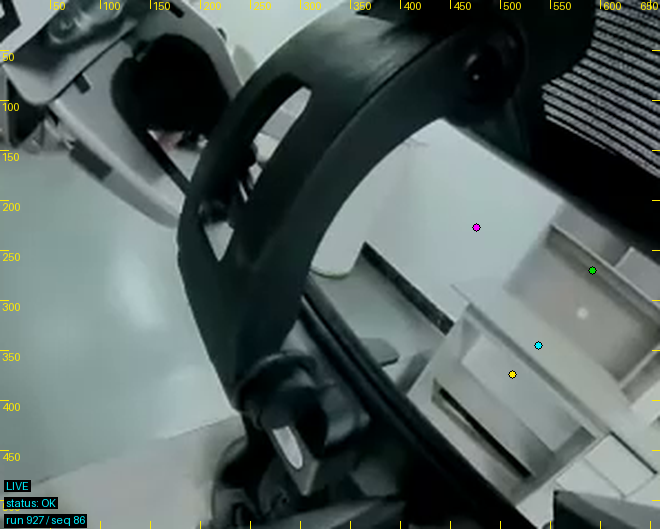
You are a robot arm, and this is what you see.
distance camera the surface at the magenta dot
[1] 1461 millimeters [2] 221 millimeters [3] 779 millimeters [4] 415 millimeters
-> [1]
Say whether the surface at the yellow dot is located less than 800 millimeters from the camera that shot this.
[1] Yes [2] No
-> [2]
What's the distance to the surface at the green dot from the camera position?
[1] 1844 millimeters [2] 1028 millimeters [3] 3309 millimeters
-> [2]
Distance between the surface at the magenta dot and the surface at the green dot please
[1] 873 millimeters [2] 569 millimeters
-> [2]
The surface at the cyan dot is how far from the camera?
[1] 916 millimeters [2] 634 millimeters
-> [1]
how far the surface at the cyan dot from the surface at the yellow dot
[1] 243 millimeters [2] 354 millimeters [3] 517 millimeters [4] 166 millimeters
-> [2]
